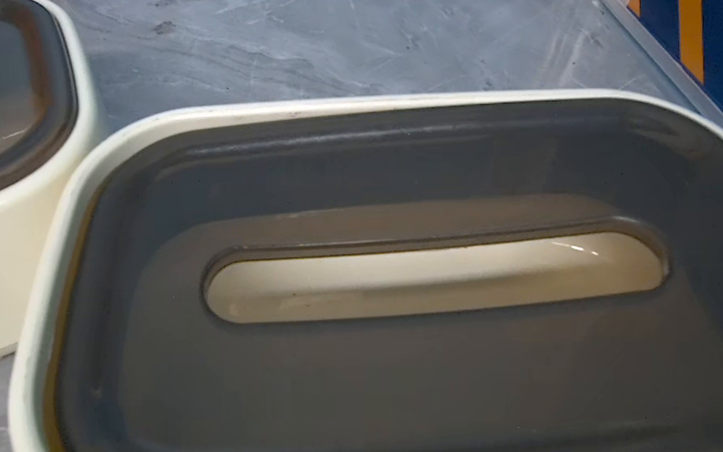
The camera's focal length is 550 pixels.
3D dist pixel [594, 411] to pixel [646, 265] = 2.1 inches
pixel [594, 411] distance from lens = 5.0 inches
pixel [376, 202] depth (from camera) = 6.6 inches
